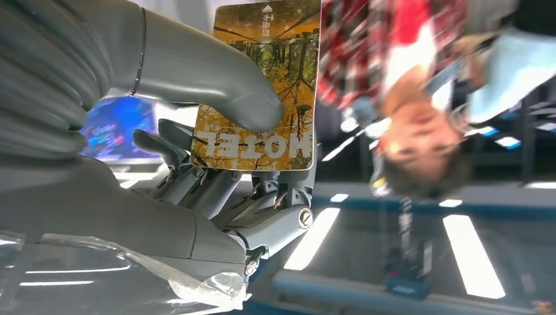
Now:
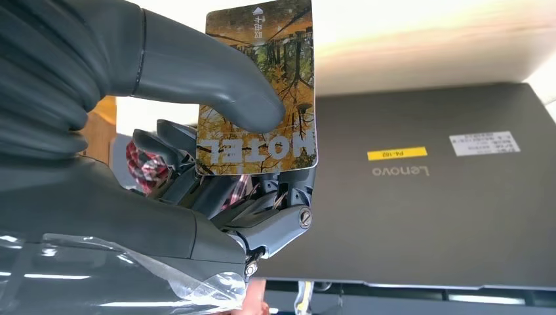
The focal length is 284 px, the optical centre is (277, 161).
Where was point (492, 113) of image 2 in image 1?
out of view
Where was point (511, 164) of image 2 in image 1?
out of view
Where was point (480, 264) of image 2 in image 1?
out of view
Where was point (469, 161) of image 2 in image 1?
out of view
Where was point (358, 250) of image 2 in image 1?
out of view
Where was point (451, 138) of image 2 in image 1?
out of view
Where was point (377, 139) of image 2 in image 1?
out of view
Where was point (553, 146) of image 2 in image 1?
out of view
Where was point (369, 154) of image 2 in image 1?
out of view
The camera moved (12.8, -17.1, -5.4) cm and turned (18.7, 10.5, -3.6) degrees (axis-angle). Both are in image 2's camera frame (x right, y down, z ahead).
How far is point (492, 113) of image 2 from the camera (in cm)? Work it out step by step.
Match in image 1: out of view, so can't triangulate
Depth ≈ 32.5 cm
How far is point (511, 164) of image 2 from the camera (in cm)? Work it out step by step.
Match in image 1: out of view, so can't triangulate
Depth ≈ 28.7 cm
